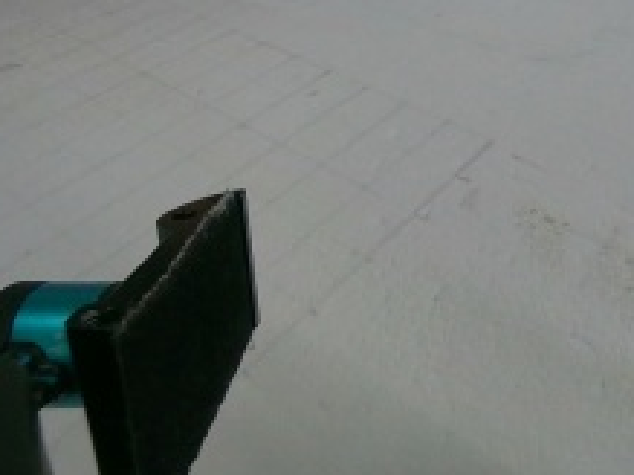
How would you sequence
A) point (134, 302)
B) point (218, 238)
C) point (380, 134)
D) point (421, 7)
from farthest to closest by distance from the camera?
point (421, 7) → point (380, 134) → point (218, 238) → point (134, 302)

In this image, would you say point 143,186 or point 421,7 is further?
point 421,7

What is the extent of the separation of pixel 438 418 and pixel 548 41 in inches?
7.58

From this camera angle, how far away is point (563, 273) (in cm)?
17.3

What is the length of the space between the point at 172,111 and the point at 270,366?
12.3cm

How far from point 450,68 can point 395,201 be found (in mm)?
86

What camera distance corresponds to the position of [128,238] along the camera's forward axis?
7.83 inches

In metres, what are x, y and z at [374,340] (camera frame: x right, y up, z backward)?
(0.015, -0.026, -0.164)

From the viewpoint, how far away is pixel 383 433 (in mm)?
146

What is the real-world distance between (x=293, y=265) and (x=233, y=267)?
89 mm

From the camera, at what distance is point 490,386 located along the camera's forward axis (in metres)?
0.151

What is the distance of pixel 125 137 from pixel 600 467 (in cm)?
18.7

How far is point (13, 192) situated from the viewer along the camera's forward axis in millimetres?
219

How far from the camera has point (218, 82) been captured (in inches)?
10.20

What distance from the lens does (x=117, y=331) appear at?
0.066 m

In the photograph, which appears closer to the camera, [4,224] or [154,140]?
[4,224]

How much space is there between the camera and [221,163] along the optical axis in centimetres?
22.1

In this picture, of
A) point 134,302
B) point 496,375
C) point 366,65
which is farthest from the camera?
point 366,65

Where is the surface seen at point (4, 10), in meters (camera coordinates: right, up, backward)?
(-0.145, 0.107, -0.316)

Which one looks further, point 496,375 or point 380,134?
point 380,134

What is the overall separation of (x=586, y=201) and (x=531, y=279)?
0.041 m

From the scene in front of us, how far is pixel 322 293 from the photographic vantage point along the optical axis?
177mm

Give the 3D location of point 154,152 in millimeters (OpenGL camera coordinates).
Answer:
(-55, 30, -228)
